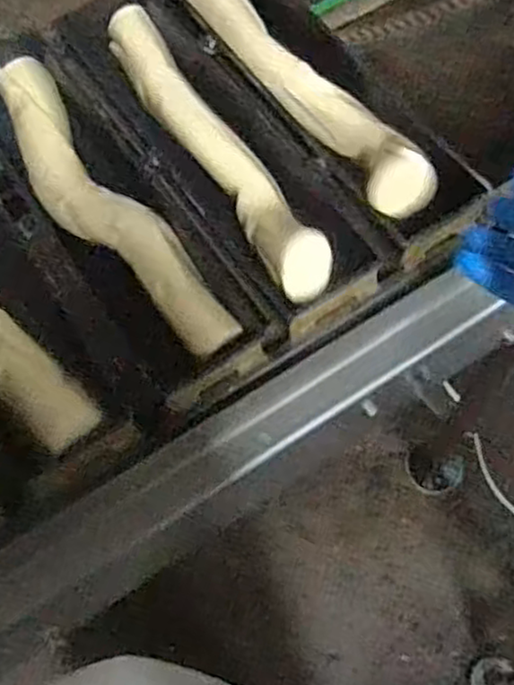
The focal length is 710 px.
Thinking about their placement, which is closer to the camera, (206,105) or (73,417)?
(73,417)

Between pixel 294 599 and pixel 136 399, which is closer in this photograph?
pixel 136 399

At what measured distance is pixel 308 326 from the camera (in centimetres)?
56.5

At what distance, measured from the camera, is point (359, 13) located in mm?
960

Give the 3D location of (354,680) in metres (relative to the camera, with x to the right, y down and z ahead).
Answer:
(0.175, 0.604, 1.266)

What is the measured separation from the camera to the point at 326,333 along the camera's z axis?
0.56 meters

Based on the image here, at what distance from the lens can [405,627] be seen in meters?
1.29

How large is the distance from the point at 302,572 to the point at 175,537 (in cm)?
78.2

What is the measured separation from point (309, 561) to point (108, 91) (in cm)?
96.8

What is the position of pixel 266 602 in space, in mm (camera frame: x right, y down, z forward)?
(19, 498, 1362)

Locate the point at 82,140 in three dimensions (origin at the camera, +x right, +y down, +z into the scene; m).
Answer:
(-0.168, -0.194, 0.691)

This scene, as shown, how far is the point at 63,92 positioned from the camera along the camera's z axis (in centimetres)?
68.9

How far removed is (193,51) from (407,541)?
3.275 feet

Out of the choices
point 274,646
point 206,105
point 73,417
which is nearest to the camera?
point 73,417

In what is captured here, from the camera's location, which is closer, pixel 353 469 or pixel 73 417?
pixel 73 417

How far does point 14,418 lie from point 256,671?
98.3cm

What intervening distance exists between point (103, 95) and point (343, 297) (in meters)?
0.32

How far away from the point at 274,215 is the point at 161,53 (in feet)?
0.67

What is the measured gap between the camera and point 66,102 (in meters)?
0.69

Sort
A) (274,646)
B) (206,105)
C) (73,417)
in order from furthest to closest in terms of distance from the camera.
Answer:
(274,646) > (206,105) > (73,417)

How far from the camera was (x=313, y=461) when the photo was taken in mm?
1401

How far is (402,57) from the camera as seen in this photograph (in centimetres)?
93.9

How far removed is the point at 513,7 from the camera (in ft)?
3.31
